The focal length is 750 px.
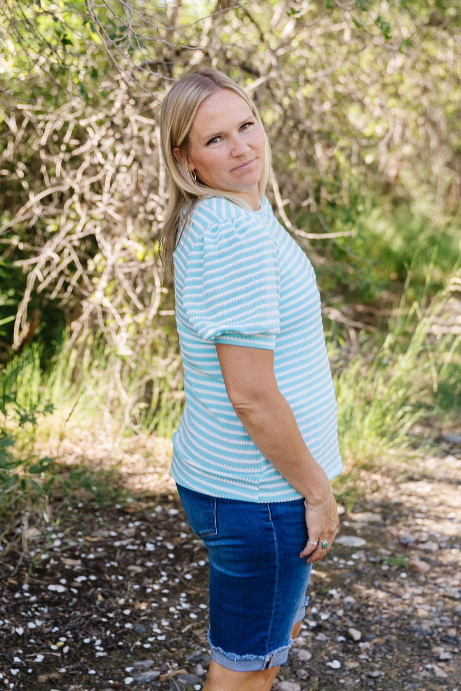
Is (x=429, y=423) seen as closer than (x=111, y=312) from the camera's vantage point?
No

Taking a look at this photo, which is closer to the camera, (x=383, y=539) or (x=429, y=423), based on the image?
(x=383, y=539)

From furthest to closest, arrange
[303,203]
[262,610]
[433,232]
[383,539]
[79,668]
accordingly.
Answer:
[433,232] > [303,203] > [383,539] > [79,668] > [262,610]

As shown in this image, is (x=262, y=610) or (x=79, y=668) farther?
(x=79, y=668)

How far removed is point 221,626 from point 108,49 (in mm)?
1620

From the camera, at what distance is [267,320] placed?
1501mm

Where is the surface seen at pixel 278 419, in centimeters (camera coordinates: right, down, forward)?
(10, 15, 154)

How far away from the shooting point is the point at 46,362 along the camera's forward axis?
4900 mm

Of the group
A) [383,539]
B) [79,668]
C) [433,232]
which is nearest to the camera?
[79,668]

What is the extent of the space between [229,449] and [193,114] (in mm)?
763

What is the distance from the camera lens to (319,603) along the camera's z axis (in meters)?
3.08

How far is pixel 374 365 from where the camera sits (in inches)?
187

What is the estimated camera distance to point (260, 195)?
1.81 meters

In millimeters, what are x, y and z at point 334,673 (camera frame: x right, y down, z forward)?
(374, 1179, 2695)

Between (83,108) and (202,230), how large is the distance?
2.85m

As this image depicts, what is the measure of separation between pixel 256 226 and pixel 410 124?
6159 millimetres

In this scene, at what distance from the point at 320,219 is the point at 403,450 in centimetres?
145

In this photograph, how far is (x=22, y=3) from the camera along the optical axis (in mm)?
2901

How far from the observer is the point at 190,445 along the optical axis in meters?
1.74

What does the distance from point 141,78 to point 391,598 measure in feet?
10.1

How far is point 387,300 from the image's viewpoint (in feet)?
25.6

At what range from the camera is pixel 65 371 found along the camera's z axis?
4.63 meters

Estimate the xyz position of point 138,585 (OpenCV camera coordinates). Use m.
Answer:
(-0.37, 0.97, 3.04)
